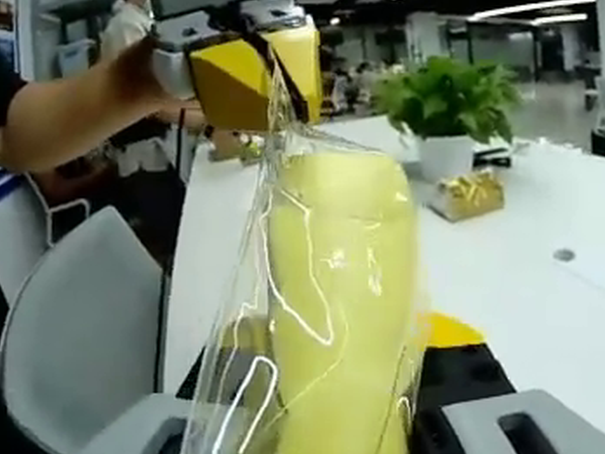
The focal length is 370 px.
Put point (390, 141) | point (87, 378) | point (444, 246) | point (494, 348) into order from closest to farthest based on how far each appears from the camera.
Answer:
1. point (87, 378)
2. point (494, 348)
3. point (444, 246)
4. point (390, 141)

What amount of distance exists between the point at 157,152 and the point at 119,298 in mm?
896

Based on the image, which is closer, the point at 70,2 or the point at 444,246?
the point at 444,246

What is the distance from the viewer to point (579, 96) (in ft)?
11.693

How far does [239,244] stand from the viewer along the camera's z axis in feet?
2.413

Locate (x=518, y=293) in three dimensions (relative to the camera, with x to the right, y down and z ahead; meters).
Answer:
(0.292, 0.105, 0.442)

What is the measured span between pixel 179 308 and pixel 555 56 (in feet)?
18.940

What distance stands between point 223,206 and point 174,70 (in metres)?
0.838

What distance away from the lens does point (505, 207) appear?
68.7 centimetres

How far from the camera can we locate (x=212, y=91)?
0.120 m

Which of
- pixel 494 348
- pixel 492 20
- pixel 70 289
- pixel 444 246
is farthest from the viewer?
pixel 492 20

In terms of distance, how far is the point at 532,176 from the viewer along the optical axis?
31.97 inches

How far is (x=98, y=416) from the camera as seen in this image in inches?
11.19

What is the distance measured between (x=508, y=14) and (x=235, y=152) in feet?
16.330

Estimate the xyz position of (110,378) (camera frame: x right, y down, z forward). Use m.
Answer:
(-0.217, 0.181, 0.353)

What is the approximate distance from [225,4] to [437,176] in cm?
77.1

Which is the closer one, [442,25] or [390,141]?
[390,141]

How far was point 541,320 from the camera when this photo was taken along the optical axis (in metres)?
0.380

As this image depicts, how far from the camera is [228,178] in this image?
119.7cm

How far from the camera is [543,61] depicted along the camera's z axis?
4185 millimetres

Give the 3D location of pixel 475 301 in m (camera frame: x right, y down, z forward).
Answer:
(0.227, 0.110, 0.452)

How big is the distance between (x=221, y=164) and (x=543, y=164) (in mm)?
1145

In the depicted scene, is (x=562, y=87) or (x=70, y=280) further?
(x=562, y=87)
